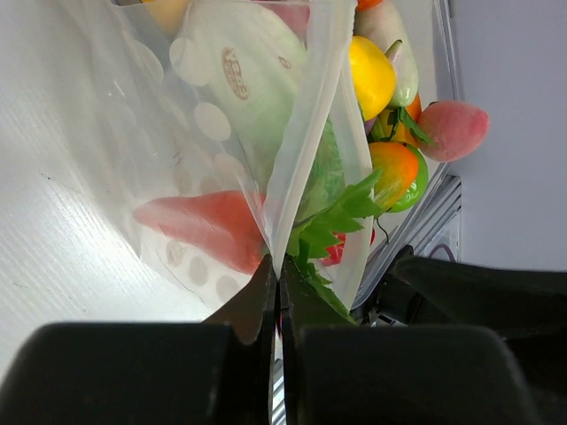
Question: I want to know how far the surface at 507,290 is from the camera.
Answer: about 15.5 cm

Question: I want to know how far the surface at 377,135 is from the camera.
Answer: about 38.5 cm

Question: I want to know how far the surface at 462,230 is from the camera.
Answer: about 78.1 cm

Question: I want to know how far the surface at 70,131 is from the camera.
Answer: about 23.3 cm

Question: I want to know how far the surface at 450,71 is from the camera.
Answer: about 56.9 cm

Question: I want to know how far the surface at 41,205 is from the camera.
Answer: about 23.2 cm

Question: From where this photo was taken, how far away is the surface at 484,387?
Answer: about 3.0 cm

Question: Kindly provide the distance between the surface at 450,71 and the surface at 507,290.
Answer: about 52.7 cm

